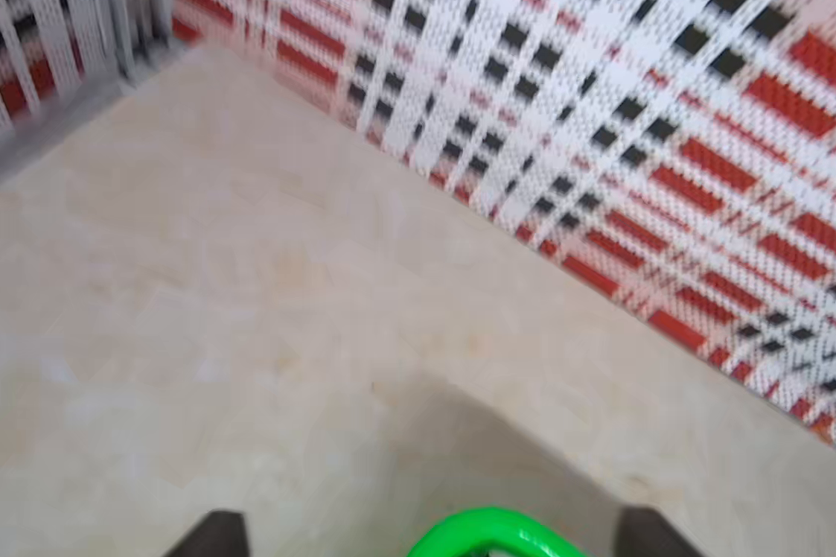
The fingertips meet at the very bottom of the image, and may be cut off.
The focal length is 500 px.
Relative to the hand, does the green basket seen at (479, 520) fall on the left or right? Right
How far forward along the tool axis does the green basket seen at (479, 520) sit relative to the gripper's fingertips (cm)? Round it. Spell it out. Twelve centimetres
